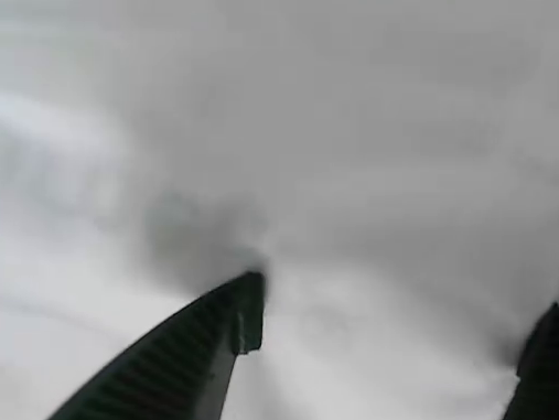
does the camera sit more than 0.17 metres from the surface at (420, 84)
Answer yes or no.
=> No
does the surface at (308, 9) sit further than 0.2 metres away from the lens
Answer yes or no.
=> No
how far away is the surface at (273, 298) from the camera in this shot
Use metres.
=> That's 0.119 metres.
Is the surface at (425, 86) more distant from the camera than 0.21 metres? Answer yes or no.
=> No
From where this photo was taken, how far away is the surface at (332, 290) in metres?
=> It's about 0.117 metres away.
How far into the scene is the surface at (81, 254), counting from the camera in metres?
=> 0.120 metres or so.
